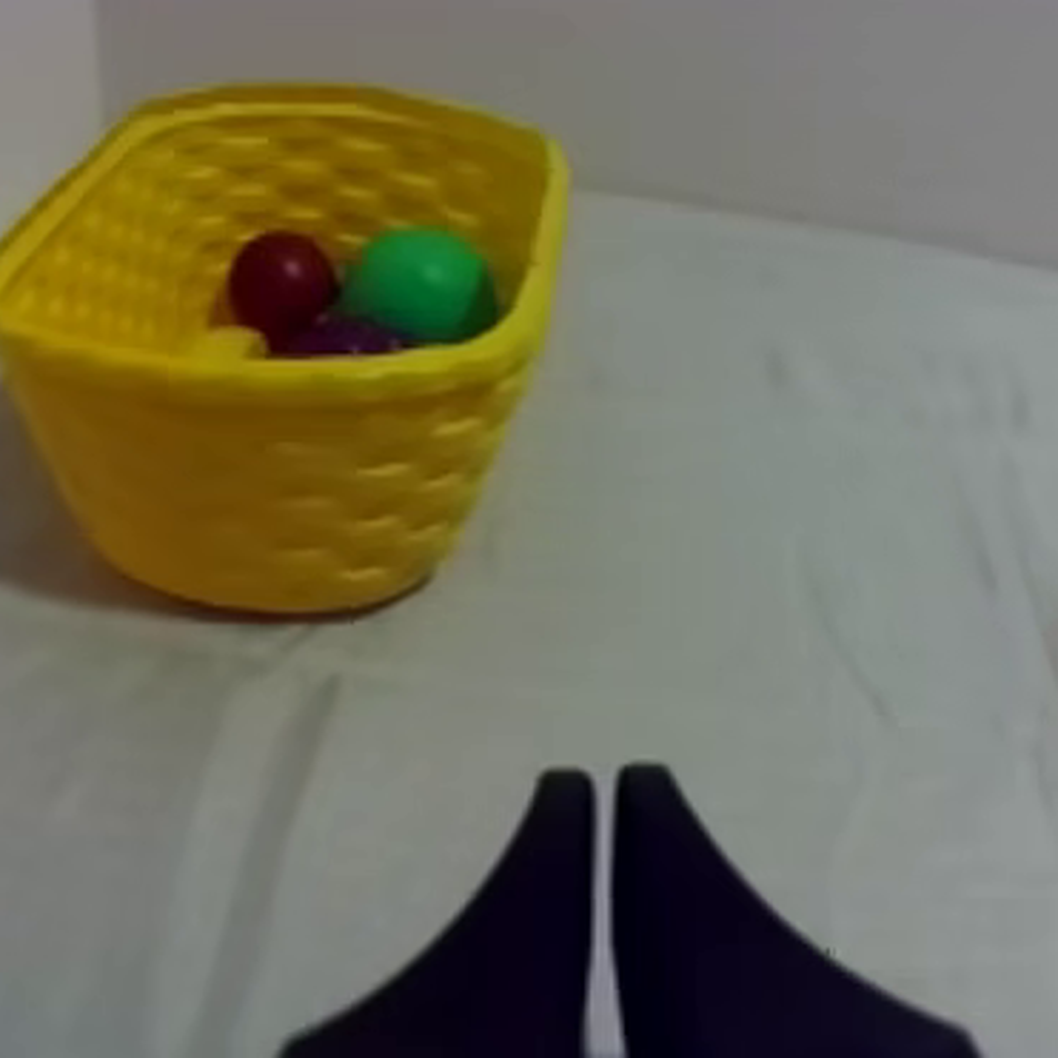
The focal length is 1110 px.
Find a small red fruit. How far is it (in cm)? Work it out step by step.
Pixel: (280, 280)
Opposite edges: (239, 323), (318, 245)
Size in the image = √((318 - 239)² + (323 - 245)²) = 111 px
Real size ≈ 4.8 cm
Depth = focal length · real size / size in the image = 1110 · 4.8 / 111 = 48.0 cm
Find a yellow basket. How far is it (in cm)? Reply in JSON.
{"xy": [280, 486], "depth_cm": 30.7}
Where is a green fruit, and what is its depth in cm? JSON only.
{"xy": [417, 280], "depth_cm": 41.8}
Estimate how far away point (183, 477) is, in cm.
30.2
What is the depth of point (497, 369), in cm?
30.5
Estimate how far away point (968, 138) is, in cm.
60.0
